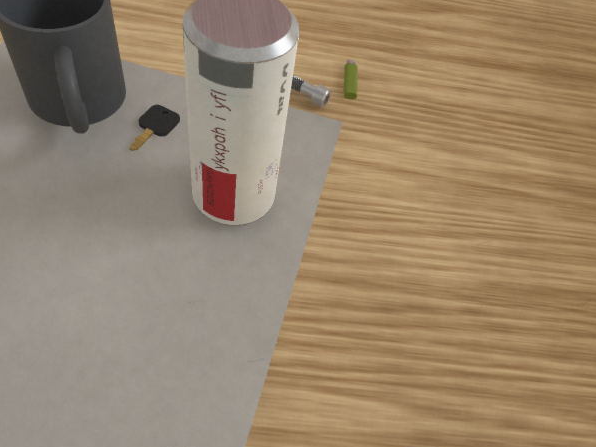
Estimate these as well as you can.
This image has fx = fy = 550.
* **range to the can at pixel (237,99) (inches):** 10.0
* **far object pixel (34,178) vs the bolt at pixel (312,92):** bolt at pixel (312,92)
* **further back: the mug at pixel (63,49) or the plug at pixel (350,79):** plug
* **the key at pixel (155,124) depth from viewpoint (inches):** 14.9
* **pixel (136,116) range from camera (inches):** 15.2
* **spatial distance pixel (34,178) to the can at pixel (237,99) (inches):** 6.6
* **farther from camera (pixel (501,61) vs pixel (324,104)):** pixel (501,61)
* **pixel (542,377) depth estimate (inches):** 12.3
